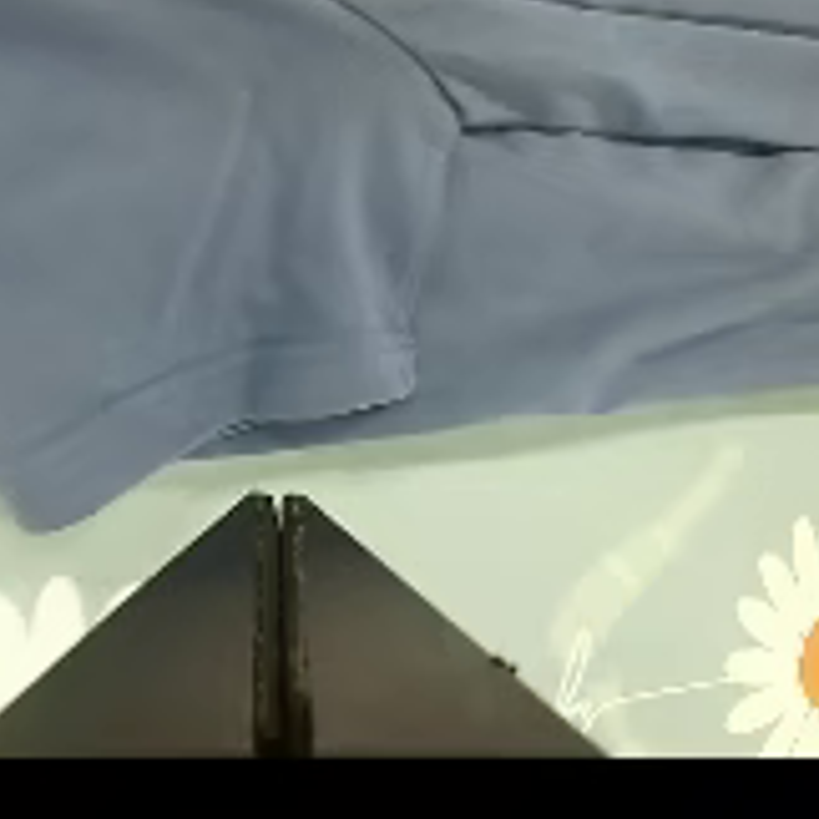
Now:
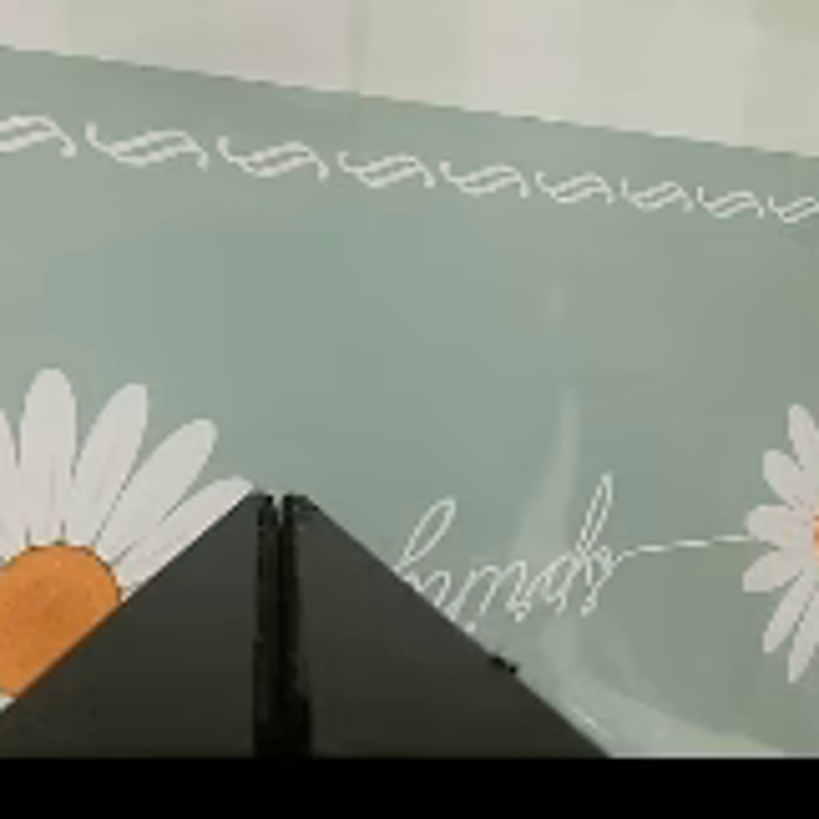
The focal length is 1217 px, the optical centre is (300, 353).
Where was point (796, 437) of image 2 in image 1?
[770, 583]
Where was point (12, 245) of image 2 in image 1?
[21, 471]
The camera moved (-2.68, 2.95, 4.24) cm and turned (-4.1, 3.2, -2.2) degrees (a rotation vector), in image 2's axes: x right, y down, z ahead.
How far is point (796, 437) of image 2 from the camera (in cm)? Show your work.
Match in image 1: (770, 583)
Lens distortion: small
Without the rotation = (770, 583) rotated by (4.1, -3.2, 2.2) degrees = (682, 506)
Parallax in x = 682 - 796 = -114 px
Pixels from centre = 682 - 300 = 382 px
Depth = (focal length · move right - pixels from centre · move ahead) / parallax = (1217 · (-2.68) - 382 · 4.24) / (-114) = (-3261.56 - 1619.68) / (-114) = -4881.24 / (-114) = 42.8 cm
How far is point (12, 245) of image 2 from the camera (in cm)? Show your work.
Match in image 1: (21, 471)
Lens distortion: small
Without the rotation = (21, 471) rotated by (4.1, -3.2, 2.2) degrees = (-53, 372)
Parallax in y = 372 - 245 = 127 px
Pixels from centre = 372 - 353 = 19 px
Depth = (focal length · move down - pixels from centre · move ahead) / parallax = (1217 · 2.95 - 19 · 4.24) / 127 = (3590.15 - 80.56) / 127 = 3509.59 / 127 = 27.6 cm
